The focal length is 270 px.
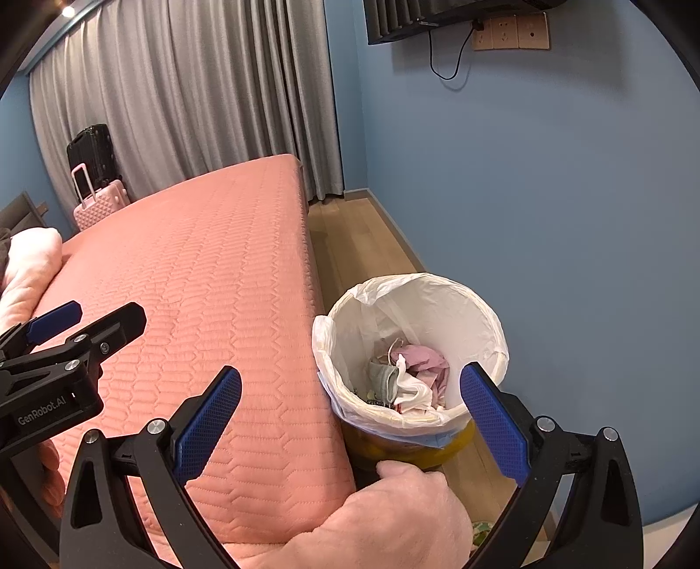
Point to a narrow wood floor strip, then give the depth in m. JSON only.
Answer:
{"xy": [350, 245], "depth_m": 1.441}

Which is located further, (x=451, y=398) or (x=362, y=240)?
(x=362, y=240)

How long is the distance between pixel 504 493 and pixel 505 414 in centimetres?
79.6

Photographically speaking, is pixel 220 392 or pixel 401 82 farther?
pixel 401 82

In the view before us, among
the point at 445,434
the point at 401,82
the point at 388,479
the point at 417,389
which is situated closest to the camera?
the point at 388,479

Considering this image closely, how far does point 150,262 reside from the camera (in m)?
0.570

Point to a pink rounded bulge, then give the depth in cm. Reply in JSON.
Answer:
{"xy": [394, 512], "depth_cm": 19.2}

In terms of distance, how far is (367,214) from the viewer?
5.471ft

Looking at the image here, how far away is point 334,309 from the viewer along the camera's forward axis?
383 mm

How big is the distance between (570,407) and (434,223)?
0.777 metres

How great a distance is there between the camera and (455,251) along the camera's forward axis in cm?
86.3

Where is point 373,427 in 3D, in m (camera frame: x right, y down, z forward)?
(0.026, 0.149, 0.277)

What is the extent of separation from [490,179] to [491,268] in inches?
9.53

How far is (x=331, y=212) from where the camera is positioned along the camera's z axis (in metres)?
1.729

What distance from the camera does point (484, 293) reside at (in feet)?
2.427

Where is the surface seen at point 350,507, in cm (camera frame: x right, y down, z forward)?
(0.0, 20.9, 20.5)

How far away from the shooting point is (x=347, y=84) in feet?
4.323

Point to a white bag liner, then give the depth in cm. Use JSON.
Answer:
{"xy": [411, 285], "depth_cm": 42.6}

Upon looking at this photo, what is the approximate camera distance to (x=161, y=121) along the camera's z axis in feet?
3.687

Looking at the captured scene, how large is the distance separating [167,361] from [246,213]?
48.0 cm
